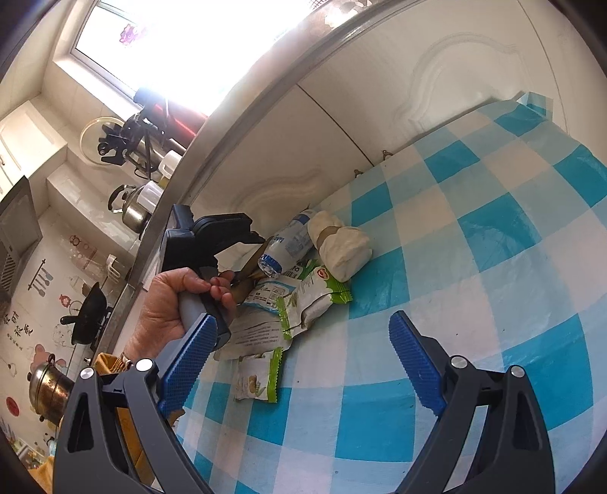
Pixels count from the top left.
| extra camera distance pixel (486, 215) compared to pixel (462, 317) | 22 mm |
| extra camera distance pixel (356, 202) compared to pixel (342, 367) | 129 mm |
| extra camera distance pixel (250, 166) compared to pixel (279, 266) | 85 mm |
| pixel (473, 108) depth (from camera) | 218 mm |
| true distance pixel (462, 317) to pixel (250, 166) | 340 mm |
